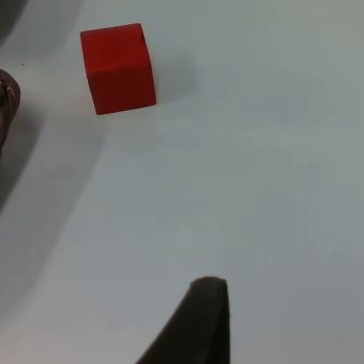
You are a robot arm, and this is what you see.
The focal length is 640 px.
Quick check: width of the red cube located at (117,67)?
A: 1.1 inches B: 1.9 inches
B

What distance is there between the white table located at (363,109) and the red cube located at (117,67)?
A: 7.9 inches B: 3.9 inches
A

